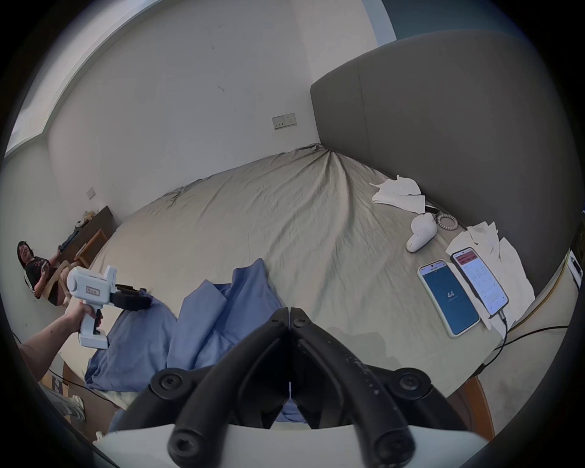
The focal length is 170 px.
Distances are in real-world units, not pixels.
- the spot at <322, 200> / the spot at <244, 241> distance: 0.27m.
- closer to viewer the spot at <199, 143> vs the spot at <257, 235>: The spot at <257, 235>.
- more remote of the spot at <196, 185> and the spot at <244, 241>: The spot at <196, 185>.
